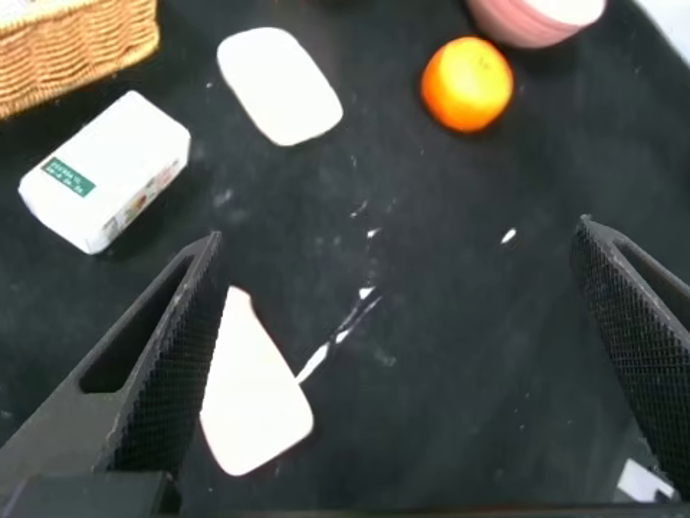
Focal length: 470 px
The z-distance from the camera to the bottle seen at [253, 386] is 262 mm.
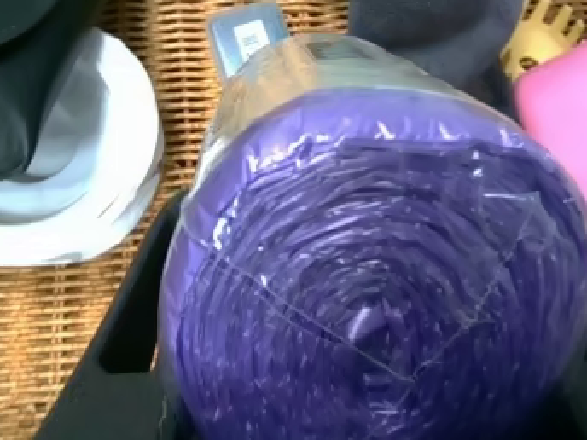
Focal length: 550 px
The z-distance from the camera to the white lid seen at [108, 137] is 215 mm.
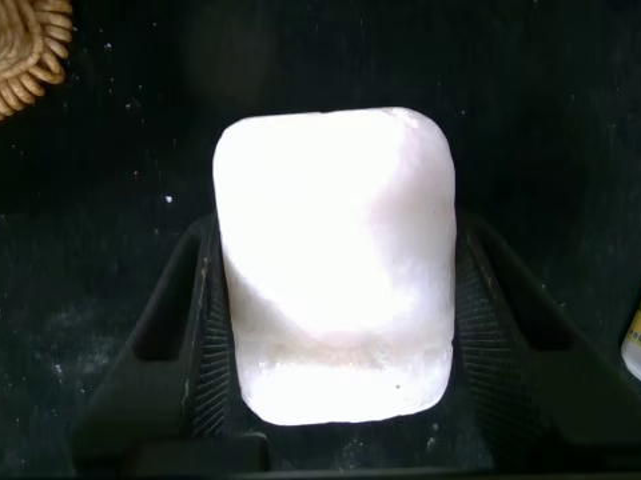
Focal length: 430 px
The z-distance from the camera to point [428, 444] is 150 mm.
